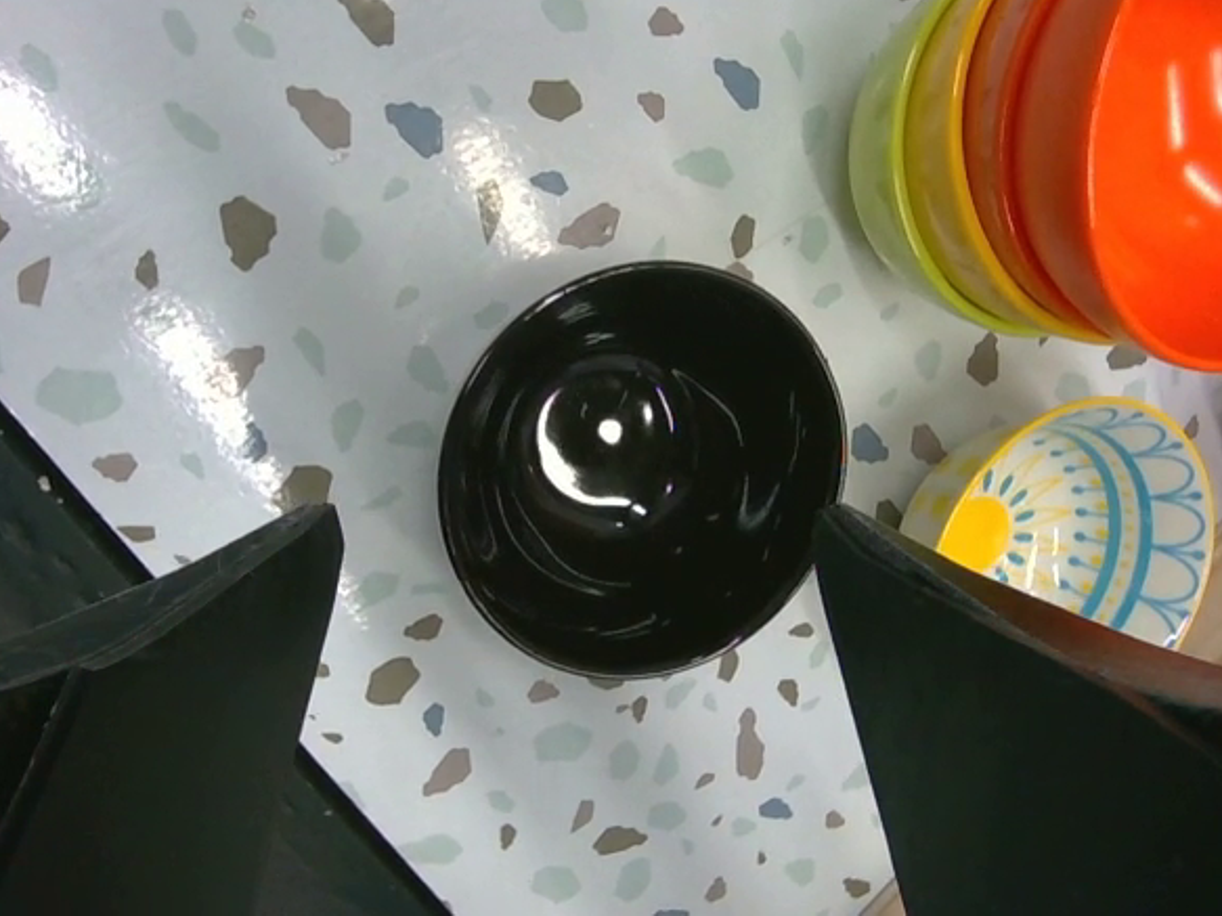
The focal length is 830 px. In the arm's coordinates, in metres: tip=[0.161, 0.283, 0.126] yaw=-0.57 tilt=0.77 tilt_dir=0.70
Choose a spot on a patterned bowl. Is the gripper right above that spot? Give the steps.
Patterned bowl: at (1082, 508)
Spot straight below the gripper: (495, 451)
Gap right in the image ≈ 0.229 m
Gap up in the image ≈ -0.039 m
Image right, in the arm's axes = (cos(yaw), sin(yaw)) = (cos(-0.57), sin(-0.57)) = (0.842, -0.540)
Image up, in the arm's axes = (-sin(yaw), cos(yaw)) = (0.540, 0.842)
Move = gap right × image right + gap up × image up = 0.229 × (0.842, -0.540) + (-0.039) × (0.540, 0.842) = (0.172, -0.156) m
Target = tip + move = (0.161, 0.283) + (0.172, -0.156) = (0.333, 0.127) m
Length of the move = √(0.172² + (-0.156)²) = 0.232 m
Lined up (within 0.02 m)? 0.232 ≥ 0.02, so no
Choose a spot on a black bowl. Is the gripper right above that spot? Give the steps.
Black bowl: at (640, 464)
Spot straight below the gripper: (495, 451)
Gap right in the image ≈ 0.050 m
Gap up in the image ≈ -0.011 m
Image right, in the arm's axes = (cos(yaw), sin(yaw)) = (cos(-0.57), sin(-0.57)) = (0.842, -0.540)
Image up, in the arm's axes = (-sin(yaw), cos(yaw)) = (0.540, 0.842)
Move = gap right × image right + gap up × image up = 0.050 × (0.842, -0.540) + (-0.011) × (0.540, 0.842) = (0.036, -0.036) m
Target = tip + move = (0.161, 0.283) + (0.036, -0.036) = (0.197, 0.247) m
Length of the move = √(0.036² + (-0.036)²) = 0.051 m
Lined up (within 0.02 m)? 0.051 ≥ 0.02, so no
